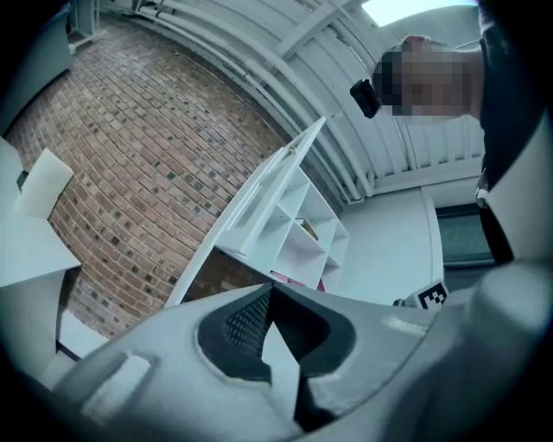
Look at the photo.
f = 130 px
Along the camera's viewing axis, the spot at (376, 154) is 126.8 cm out.
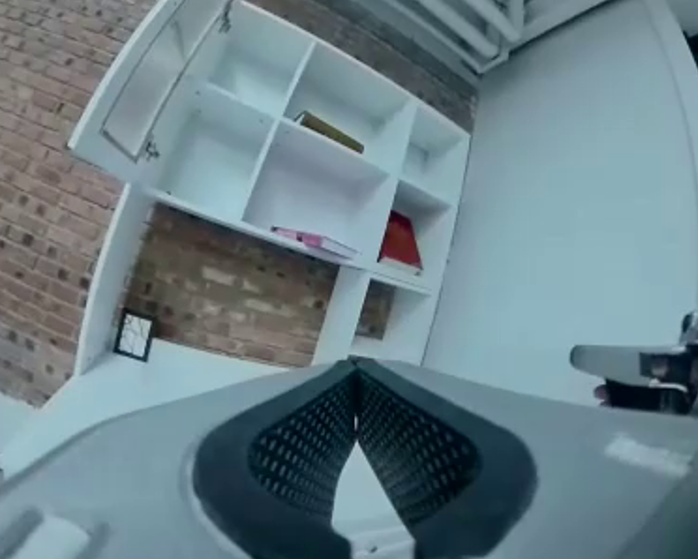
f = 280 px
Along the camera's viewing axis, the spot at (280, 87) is 88.9 cm out.
